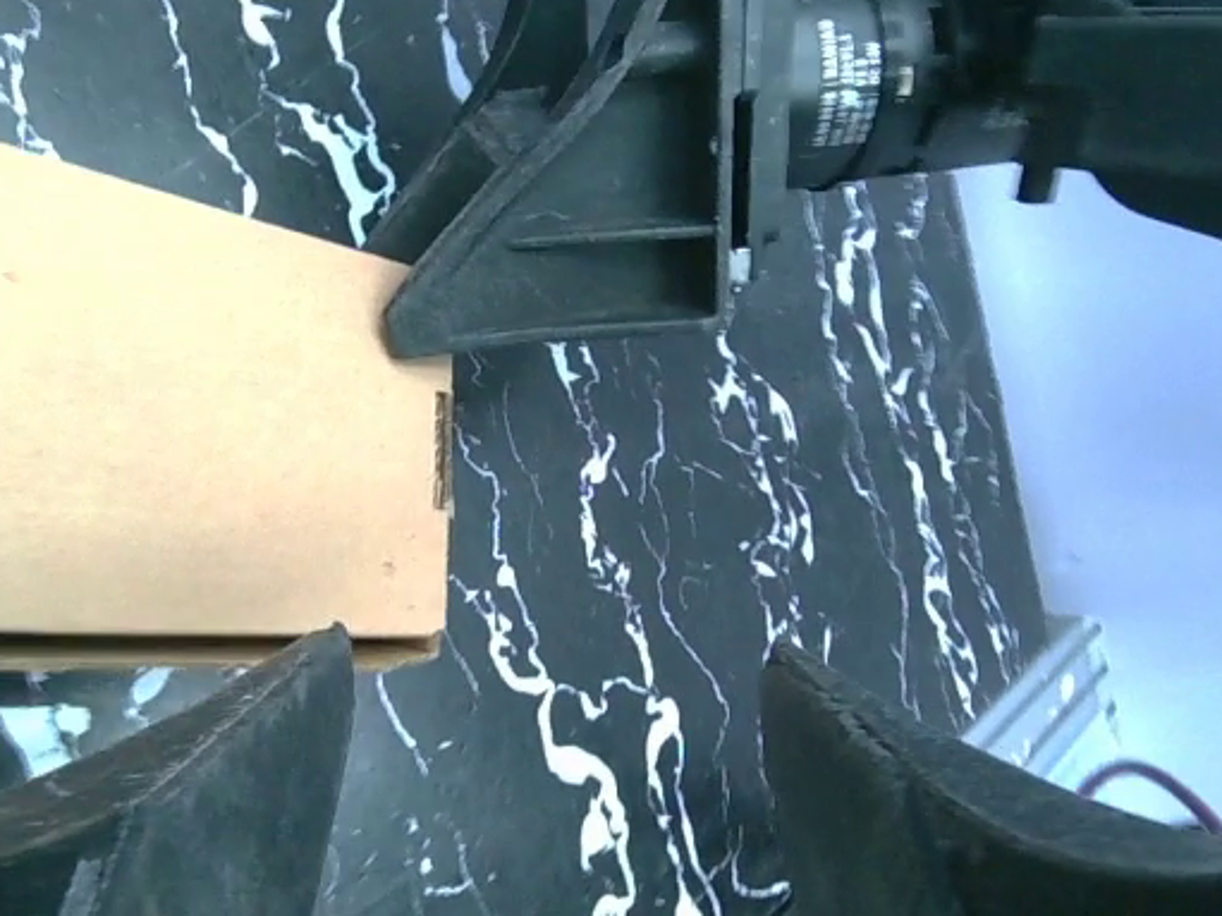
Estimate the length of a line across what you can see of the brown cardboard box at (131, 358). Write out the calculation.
Physical size ≈ 9.6 cm
Endpoints: (131, 185), (131, 661)
Size in pixels = 661 - 185 = 476 px
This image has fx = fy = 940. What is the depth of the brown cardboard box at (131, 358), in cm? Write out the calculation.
Distance = focal length * physical size / size in pixels = 940 * 9.6 / 476 = 19.0 cm
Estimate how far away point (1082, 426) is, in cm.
57.6
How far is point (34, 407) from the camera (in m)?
0.17
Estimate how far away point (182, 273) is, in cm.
19.4
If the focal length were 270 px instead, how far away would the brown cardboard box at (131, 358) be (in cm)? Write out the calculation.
Distance = focal length * physical size / size in pixels = 270 * 9.6 / 476 = 5.4 cm
